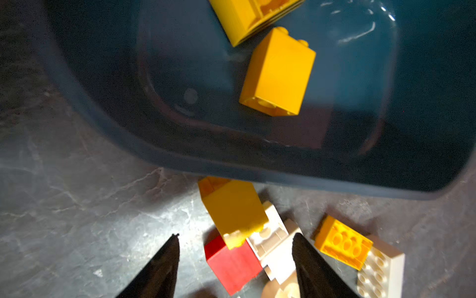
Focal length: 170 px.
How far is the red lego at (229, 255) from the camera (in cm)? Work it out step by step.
Actual span ≈ 4.1 cm
Edge pixels: (217, 237), (247, 282)
Span in the image = √((247 - 217)² + (282 - 237)²) = 54 px
Depth = focal length · actual span / span in the image = 170 · 4.1 / 54 = 12.9 cm
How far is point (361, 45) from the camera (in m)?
0.153
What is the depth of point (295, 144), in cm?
14.5
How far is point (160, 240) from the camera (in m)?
0.124
